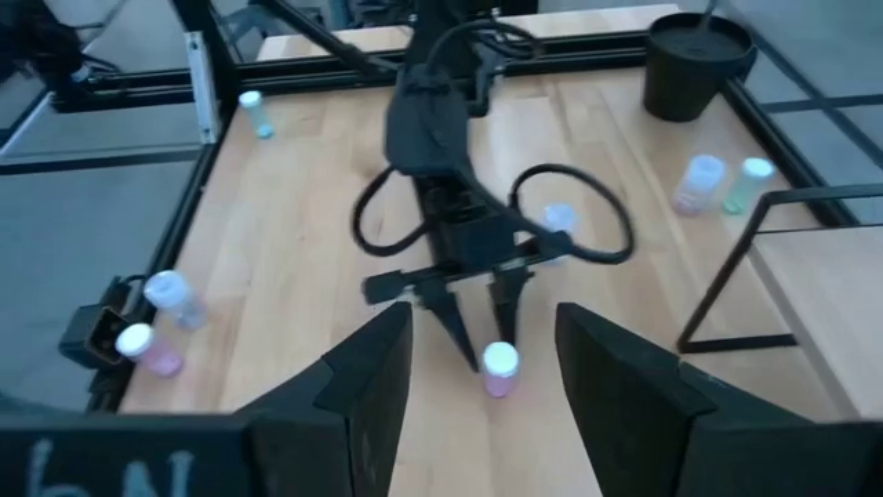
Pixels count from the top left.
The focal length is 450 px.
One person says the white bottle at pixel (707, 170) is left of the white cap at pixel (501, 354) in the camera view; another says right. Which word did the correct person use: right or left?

Right

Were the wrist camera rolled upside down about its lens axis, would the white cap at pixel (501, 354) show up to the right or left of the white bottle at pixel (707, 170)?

Right

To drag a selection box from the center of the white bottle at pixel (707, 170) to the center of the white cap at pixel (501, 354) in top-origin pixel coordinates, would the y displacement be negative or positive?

Positive

